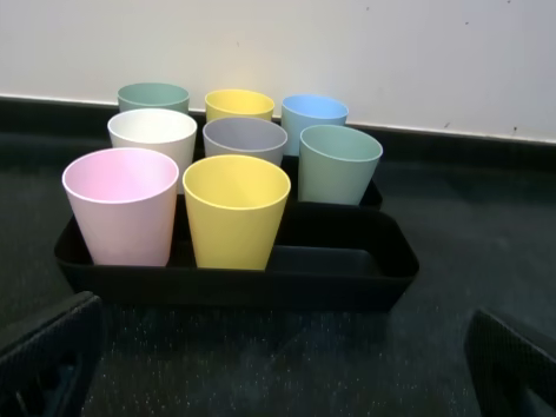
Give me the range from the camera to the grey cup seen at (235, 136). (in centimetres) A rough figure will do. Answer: 37 cm.
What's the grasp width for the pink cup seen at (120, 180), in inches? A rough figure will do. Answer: 3 in.
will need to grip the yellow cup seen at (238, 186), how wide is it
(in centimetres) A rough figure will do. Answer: 6 cm.
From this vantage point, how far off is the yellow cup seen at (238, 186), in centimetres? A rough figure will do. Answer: 30 cm.
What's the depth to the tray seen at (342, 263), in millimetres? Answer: 340 mm.
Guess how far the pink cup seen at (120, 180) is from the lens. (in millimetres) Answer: 290 mm.
